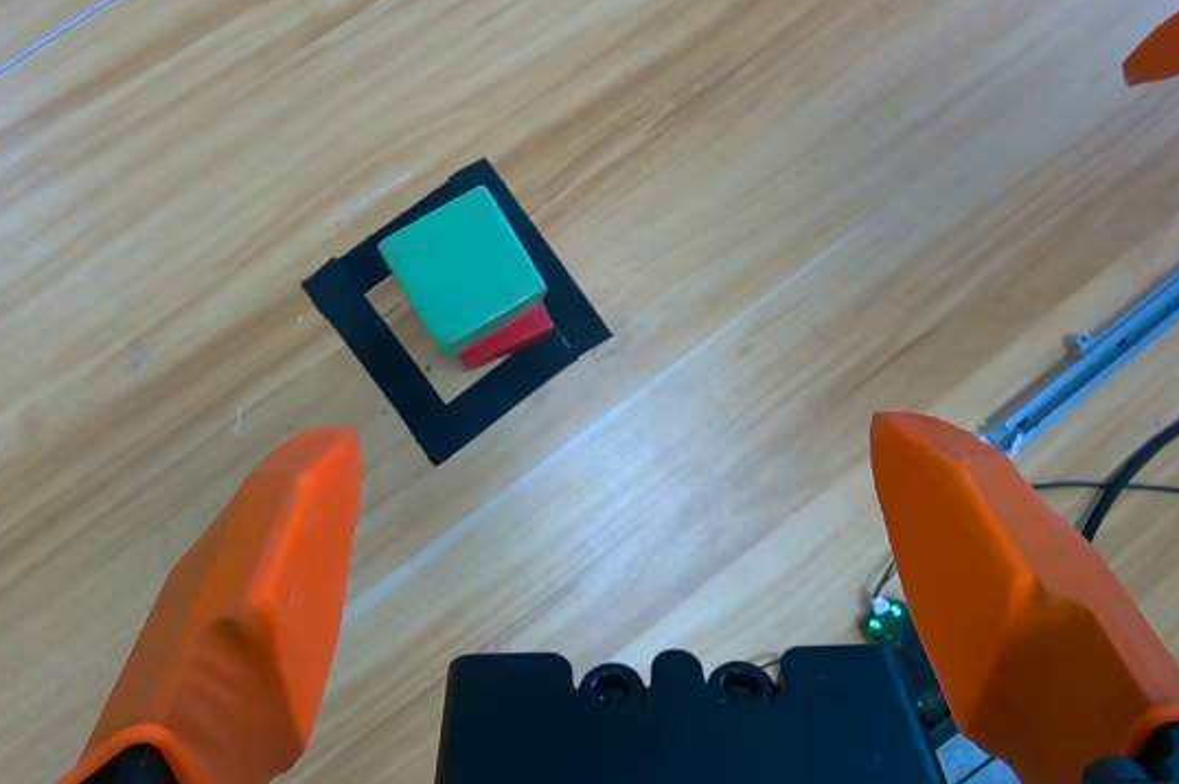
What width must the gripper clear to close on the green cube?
4.5 centimetres wide.

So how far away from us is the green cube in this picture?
It's about 31.7 centimetres away.

